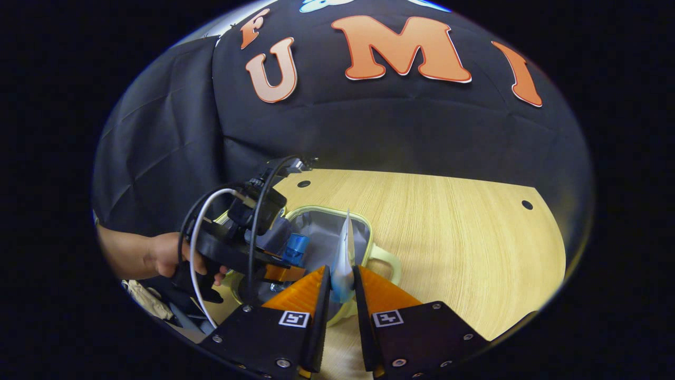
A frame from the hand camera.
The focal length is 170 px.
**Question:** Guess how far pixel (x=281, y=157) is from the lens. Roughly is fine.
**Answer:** around 0.71 m

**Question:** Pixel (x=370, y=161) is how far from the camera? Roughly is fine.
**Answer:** around 0.57 m

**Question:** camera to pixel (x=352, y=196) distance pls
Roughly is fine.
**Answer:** around 0.51 m

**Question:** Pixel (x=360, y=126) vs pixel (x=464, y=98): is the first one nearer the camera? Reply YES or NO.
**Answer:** NO

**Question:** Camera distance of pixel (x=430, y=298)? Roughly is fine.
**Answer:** around 0.21 m

